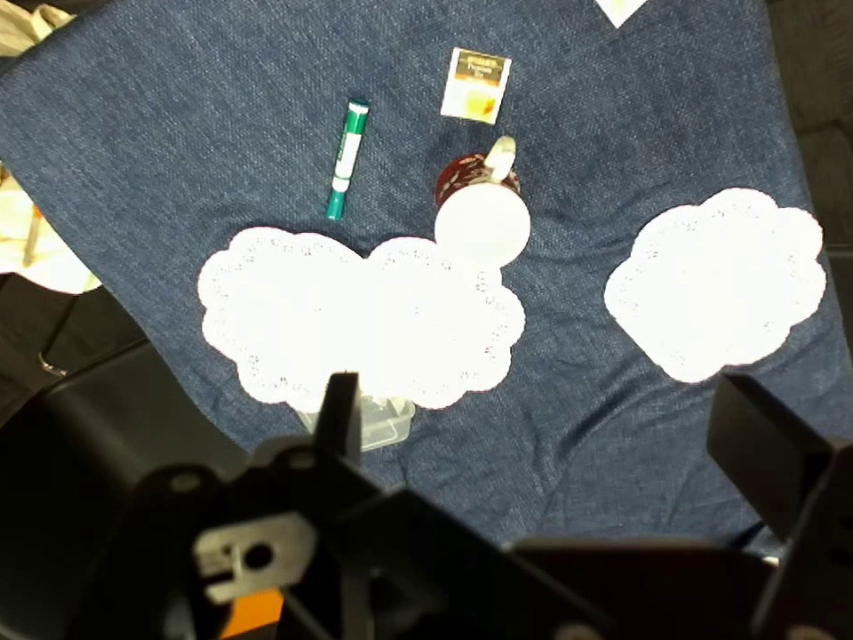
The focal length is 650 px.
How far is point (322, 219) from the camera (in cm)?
73.6
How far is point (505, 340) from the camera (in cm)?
82.8
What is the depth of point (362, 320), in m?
0.817
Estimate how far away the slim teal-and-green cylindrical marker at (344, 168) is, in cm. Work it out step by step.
Physical span ≈ 13.4 cm
Edge pixels: (333, 220), (359, 101)
Apparent span = √((359 − 333)² + (220 − 101)²) = 122 px
Depth = focal length × physical span / apparent span = 650 × 13.4 / 122 = 71.4 cm
